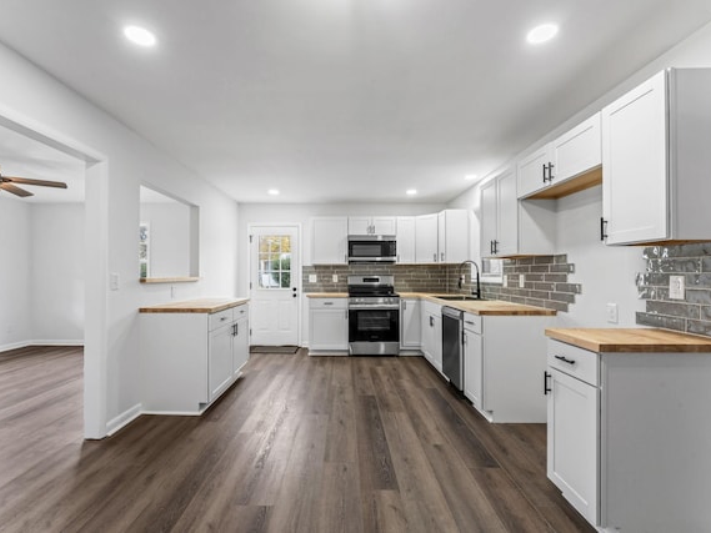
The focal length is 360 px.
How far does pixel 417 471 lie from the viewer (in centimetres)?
215

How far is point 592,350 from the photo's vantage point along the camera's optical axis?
165cm

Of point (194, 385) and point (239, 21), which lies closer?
point (239, 21)

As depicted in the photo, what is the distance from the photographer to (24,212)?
5690 mm

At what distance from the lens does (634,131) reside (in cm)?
178

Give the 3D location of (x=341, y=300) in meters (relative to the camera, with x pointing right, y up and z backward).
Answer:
(-0.21, -0.49, -5.21)

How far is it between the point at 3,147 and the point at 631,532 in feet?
18.1

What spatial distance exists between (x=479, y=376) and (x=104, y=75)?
11.2 feet

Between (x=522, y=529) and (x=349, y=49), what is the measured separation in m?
2.50

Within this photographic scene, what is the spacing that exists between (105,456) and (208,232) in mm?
2879

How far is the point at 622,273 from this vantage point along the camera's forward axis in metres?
2.29

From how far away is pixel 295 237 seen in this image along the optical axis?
590 centimetres

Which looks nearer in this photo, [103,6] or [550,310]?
[103,6]

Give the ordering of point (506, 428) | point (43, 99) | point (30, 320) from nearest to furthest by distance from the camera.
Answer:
point (43, 99), point (506, 428), point (30, 320)

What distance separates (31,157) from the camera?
3.73m

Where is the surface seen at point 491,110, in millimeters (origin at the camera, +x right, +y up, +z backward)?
(992, 1142, -2647)

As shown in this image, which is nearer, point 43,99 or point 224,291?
point 43,99

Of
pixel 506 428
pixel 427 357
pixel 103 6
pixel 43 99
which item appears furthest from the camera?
pixel 427 357

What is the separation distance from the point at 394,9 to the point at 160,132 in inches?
90.3

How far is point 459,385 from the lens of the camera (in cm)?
346

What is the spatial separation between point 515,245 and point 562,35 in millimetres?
1599

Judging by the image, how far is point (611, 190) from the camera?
1.95 m

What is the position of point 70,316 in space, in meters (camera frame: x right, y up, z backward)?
(-4.74, -0.83, -5.83)
